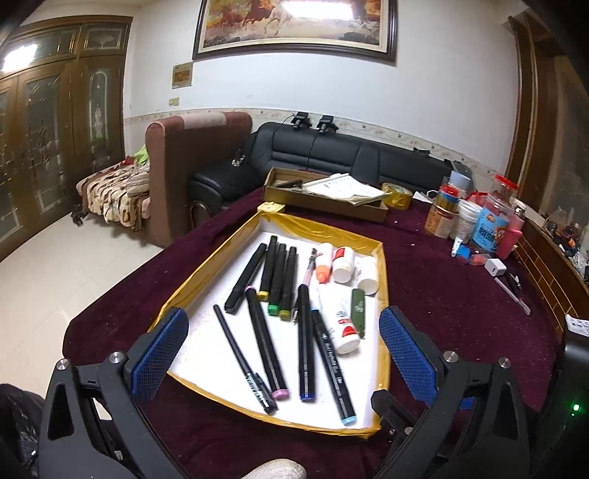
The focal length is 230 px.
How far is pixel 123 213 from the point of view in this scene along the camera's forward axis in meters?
1.393

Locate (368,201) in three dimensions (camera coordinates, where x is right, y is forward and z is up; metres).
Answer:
(0.199, 0.501, 0.095)

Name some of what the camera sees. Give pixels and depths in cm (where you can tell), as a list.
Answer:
- shallow yellow-rimmed tray (206, 273): 27.5 cm
- tape roll (396, 195): 62.1 cm
- green lighter (358, 308): 27.4 cm
- orange-capped bottle (324, 264): 32.9 cm
- loose pen (508, 290)

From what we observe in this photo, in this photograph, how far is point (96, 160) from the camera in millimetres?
2025

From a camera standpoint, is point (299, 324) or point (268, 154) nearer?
point (299, 324)

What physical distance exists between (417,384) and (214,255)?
26.5cm

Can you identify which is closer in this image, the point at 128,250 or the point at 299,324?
the point at 299,324

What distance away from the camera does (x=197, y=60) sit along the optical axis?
1.627 meters

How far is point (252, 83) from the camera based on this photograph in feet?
5.346

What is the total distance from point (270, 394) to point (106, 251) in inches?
72.77

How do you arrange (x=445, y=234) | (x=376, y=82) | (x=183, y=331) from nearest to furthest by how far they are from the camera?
(x=183, y=331)
(x=445, y=234)
(x=376, y=82)

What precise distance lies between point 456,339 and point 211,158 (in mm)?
1635

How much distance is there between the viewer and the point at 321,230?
393mm

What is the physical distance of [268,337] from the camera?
22.5 cm

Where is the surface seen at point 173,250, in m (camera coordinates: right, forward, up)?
(-0.179, 0.341, -0.013)

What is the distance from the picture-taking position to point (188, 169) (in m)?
1.319

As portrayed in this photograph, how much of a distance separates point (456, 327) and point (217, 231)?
0.434 m

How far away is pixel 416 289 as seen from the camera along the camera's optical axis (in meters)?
0.335
